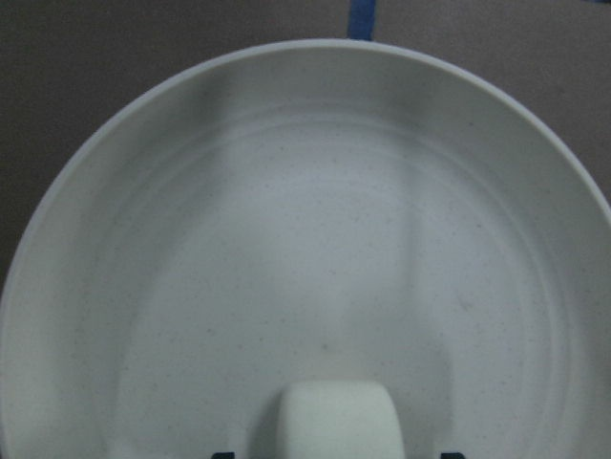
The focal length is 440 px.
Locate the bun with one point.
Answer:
(336,423)

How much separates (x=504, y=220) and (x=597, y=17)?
94mm

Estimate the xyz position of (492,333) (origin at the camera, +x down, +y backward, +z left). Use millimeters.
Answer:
(38, -167, -70)

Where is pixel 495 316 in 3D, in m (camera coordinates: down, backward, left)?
(0.032, -0.167, -0.071)

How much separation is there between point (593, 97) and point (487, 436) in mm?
139

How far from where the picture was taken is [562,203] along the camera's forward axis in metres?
0.157

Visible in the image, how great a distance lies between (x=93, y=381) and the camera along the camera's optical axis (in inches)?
6.11

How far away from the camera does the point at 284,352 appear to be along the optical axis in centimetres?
16.1

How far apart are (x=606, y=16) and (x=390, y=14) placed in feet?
0.291

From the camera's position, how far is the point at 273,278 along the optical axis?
163 millimetres

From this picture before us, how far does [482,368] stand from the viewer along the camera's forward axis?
16.6 centimetres

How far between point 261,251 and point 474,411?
0.325 ft

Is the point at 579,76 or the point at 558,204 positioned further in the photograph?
the point at 579,76

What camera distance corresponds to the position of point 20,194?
0.539 feet

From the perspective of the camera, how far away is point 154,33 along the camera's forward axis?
0.169m

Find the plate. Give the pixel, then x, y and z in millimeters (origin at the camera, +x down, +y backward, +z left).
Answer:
[315,238], at (2, -164, -4)

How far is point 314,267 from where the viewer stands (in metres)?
0.163
